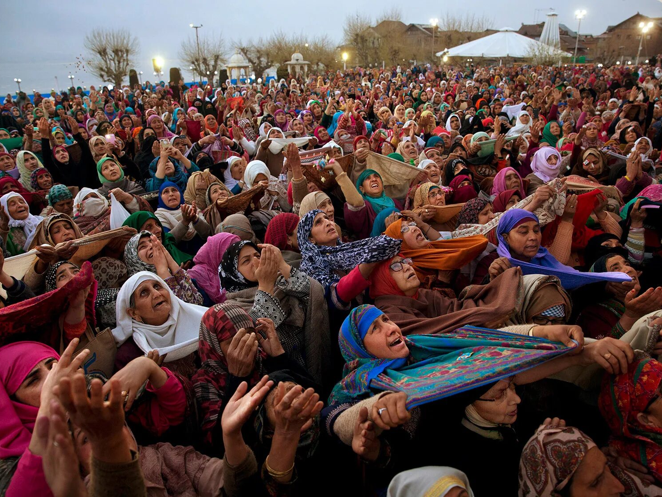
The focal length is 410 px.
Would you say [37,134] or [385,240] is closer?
[385,240]

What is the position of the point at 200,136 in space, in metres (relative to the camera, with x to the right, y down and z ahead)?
(-2.92, -2.52, 9.32)

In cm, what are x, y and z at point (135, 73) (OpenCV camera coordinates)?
(-1330, -1188, 2838)

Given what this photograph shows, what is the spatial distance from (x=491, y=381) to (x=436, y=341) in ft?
1.40

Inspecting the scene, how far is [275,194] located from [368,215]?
4.86 feet

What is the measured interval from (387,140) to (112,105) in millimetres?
11880

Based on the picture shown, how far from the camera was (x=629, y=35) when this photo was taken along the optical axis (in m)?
63.6

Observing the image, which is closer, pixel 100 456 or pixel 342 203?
pixel 100 456

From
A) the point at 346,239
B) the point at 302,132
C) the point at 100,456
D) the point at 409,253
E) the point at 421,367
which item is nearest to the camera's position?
the point at 100,456

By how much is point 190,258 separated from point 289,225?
132 centimetres

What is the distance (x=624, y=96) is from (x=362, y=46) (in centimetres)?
3597

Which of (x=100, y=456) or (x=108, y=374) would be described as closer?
(x=100, y=456)

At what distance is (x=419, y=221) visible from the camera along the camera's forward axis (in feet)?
13.2

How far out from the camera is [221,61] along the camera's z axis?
45.8m

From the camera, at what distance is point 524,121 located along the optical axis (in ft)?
30.1

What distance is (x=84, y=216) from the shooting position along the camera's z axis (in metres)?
4.75

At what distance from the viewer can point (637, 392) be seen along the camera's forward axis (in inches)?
71.3

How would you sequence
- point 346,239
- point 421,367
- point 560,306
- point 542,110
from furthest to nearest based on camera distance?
point 542,110, point 346,239, point 560,306, point 421,367

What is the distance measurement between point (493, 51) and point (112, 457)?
2767cm

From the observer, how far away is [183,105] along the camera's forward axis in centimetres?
1661

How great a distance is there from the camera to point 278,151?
7.11 metres

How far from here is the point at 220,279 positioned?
3.32m

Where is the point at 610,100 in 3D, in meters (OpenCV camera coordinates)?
(7.31, -3.86, 10.69)
